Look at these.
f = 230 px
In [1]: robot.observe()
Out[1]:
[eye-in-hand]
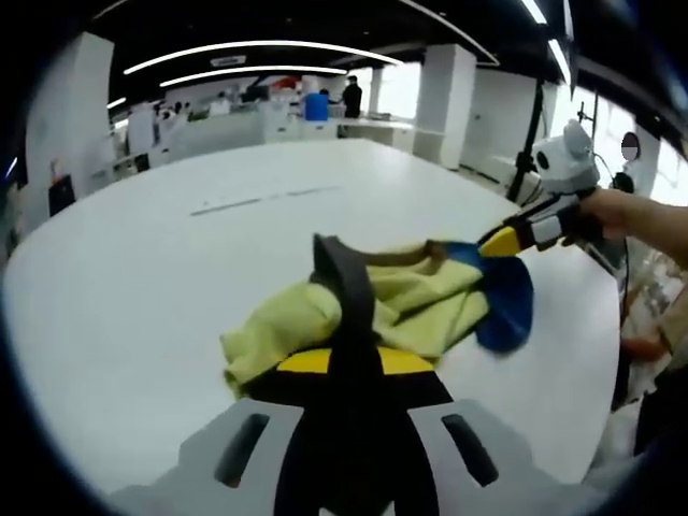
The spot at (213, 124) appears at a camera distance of 30.7 inches.
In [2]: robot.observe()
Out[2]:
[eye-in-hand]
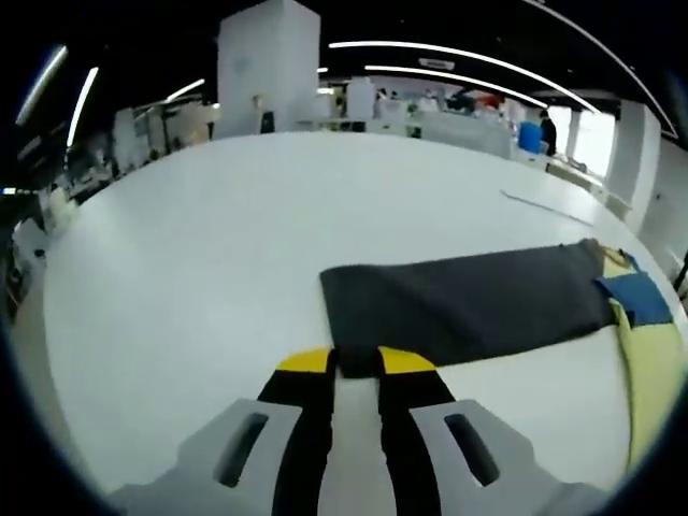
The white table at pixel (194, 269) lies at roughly 8.2 inches from the camera.
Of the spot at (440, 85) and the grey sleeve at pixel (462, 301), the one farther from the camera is the spot at (440, 85).
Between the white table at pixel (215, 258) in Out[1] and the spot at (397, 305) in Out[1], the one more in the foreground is the spot at (397, 305) in Out[1].
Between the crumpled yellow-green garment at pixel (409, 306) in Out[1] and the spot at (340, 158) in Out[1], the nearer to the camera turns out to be the crumpled yellow-green garment at pixel (409, 306) in Out[1].
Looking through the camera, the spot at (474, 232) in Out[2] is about 10.7 inches away.
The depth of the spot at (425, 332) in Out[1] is 6.4 inches.
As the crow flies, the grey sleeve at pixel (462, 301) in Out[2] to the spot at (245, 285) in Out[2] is 7.5 inches.
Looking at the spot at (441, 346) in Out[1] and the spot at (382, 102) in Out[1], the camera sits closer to the spot at (441, 346) in Out[1].
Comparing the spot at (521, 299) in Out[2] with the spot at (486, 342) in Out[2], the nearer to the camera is the spot at (486, 342) in Out[2].
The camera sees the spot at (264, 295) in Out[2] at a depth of 7.3 inches.
